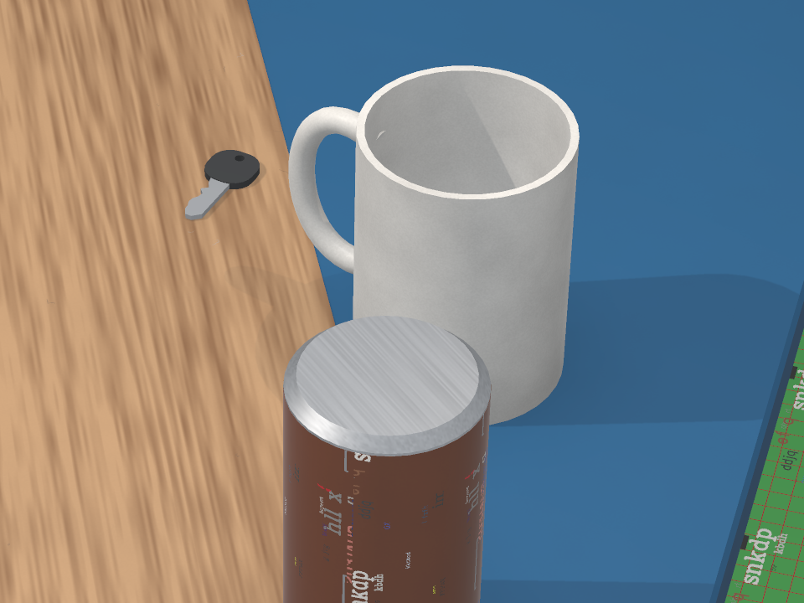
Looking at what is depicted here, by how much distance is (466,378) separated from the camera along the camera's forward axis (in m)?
1.05

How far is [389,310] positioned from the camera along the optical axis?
1.20 meters

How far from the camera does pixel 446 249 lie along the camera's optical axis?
116.6cm

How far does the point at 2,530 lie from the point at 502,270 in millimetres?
199

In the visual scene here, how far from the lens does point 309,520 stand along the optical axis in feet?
3.49

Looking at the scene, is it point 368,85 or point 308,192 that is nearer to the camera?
point 308,192

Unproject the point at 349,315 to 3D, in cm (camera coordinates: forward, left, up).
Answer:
(126.6, 2.0, -0.5)

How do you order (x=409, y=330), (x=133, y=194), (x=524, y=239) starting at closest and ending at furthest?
(x=409, y=330)
(x=524, y=239)
(x=133, y=194)

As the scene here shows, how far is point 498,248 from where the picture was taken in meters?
1.17

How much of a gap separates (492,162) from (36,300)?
0.18 m

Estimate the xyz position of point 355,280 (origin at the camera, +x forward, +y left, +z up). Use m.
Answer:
(1.216, 0.017, 0.007)

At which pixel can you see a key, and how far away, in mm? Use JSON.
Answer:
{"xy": [223, 179], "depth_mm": 1323}

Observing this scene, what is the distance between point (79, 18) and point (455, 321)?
0.30 metres

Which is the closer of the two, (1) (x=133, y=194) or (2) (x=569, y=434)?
(2) (x=569, y=434)

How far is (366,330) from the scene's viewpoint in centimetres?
107.0

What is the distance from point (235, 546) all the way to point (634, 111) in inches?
11.95

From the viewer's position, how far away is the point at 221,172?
132.6 centimetres

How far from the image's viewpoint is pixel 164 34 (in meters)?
1.40
